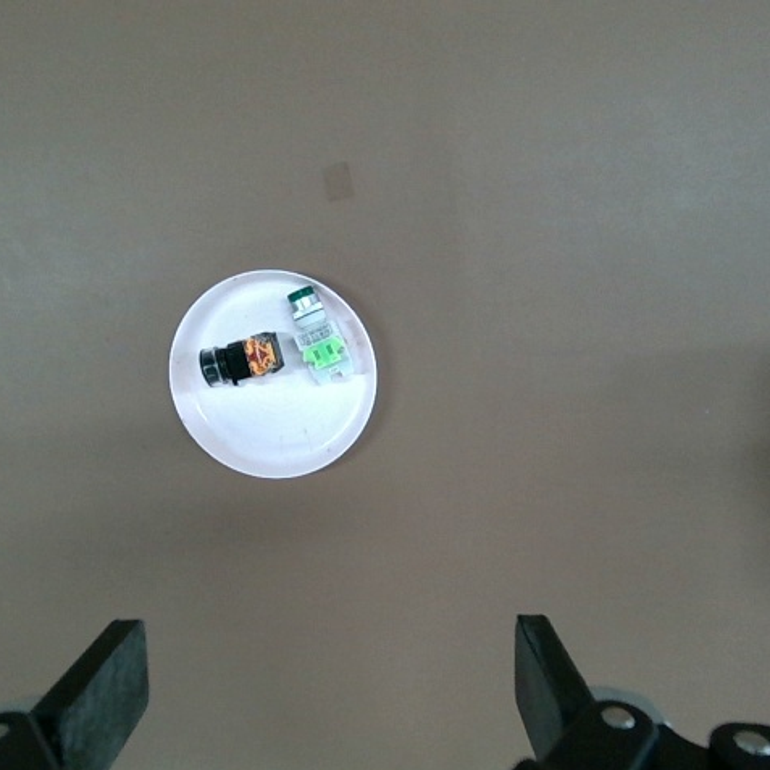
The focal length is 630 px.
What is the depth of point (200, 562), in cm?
60.1
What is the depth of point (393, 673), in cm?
60.5
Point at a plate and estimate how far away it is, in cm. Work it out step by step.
Position in the image: (275, 426)
Opposite edges: (273, 270), (273, 477)
Size in the image = 477 - 270 = 207 px
Real size ≈ 18.5 cm
Depth = focal length × real size / size in the image = 630 × 18.5 / 207 = 56.3 cm
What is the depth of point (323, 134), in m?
0.532
